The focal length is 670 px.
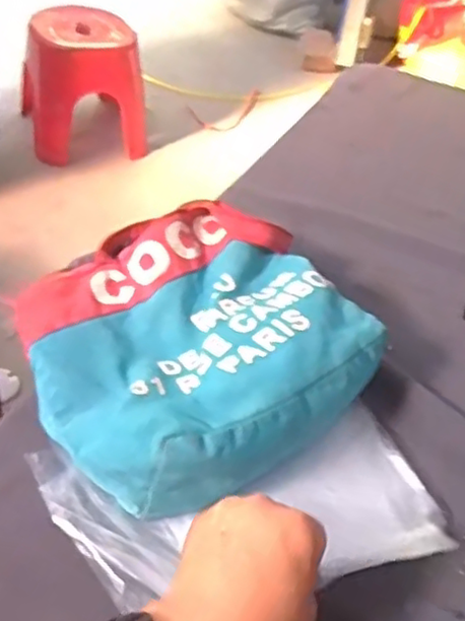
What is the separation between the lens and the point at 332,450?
0.474m

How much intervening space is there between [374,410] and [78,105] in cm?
131.2

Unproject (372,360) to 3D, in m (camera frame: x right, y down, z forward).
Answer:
(0.099, 0.036, 0.481)

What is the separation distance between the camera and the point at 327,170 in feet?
2.591

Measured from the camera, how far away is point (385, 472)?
47.1cm

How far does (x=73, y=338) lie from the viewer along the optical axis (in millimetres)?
478

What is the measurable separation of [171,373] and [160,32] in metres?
2.008

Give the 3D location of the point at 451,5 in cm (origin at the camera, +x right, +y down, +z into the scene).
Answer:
(64.4, -89.9, 208.8)

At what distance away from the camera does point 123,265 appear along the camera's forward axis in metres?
0.541

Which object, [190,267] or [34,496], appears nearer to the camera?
[34,496]

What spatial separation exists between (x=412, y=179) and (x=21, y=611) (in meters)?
0.641

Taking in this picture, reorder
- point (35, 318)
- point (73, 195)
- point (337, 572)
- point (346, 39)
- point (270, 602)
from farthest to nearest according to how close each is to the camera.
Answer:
point (346, 39) > point (73, 195) > point (35, 318) > point (337, 572) > point (270, 602)

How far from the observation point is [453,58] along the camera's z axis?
212.3 centimetres

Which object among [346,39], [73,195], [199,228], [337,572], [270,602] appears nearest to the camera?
[270,602]

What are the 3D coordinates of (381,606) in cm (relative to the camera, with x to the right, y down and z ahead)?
(8.8, 17.6, 39.3)

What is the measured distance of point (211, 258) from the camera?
54.6 centimetres

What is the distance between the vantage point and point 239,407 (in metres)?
0.414

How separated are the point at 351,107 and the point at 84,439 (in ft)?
2.031

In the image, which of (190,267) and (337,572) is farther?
(190,267)

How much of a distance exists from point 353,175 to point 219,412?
467 millimetres

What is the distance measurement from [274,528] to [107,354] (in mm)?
200

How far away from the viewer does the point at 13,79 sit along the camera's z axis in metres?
1.746

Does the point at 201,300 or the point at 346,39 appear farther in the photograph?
the point at 346,39
